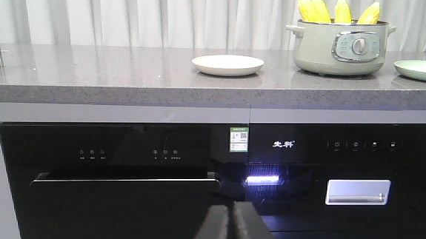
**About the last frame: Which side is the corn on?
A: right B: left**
A

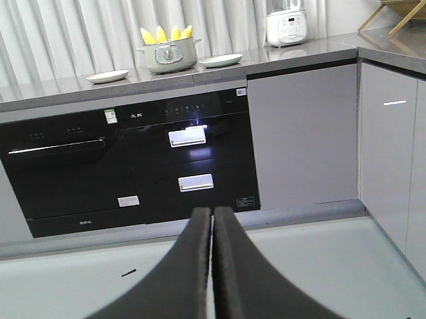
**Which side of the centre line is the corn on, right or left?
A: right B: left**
B

